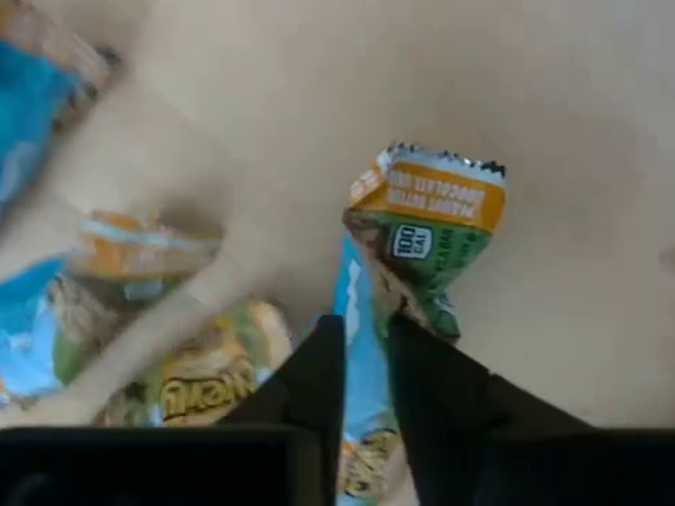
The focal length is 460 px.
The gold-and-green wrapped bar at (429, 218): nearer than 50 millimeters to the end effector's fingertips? yes
